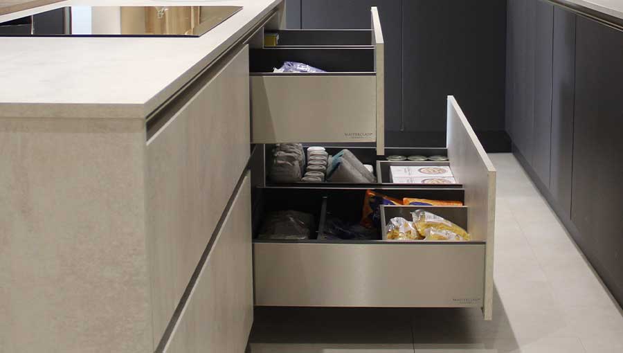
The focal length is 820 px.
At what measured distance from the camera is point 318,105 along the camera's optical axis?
209cm

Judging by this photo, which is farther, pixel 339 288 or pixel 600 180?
pixel 600 180

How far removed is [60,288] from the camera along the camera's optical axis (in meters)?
0.95

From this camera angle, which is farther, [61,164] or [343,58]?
[343,58]

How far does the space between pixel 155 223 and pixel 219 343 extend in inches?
23.5

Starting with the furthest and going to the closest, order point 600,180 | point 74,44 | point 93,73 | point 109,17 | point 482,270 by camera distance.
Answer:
1. point 600,180
2. point 482,270
3. point 109,17
4. point 74,44
5. point 93,73

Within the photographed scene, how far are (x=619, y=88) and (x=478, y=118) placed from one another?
7.34 ft

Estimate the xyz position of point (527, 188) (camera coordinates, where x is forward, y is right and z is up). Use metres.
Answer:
(3.78, 0.99, -0.06)

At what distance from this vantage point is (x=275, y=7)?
245 centimetres

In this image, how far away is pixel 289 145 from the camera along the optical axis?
9.37 feet

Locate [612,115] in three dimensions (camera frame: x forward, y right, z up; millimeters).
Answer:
(2463, 904, 182)

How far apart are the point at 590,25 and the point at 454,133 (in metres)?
0.57

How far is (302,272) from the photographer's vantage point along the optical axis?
2160 millimetres

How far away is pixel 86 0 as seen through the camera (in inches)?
93.3

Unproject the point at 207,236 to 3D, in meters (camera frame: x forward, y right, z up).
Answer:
(1.39, -0.18, -0.10)

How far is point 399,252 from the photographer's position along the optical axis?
6.95 feet

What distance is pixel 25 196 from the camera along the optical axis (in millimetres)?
924

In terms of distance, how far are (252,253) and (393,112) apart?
8.78 feet

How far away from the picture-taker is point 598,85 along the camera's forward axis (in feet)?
8.65

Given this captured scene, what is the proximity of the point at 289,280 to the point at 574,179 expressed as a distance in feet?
4.28

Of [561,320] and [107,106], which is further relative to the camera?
[561,320]

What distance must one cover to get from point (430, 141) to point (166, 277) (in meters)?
3.74

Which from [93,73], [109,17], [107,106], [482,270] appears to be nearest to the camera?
[107,106]
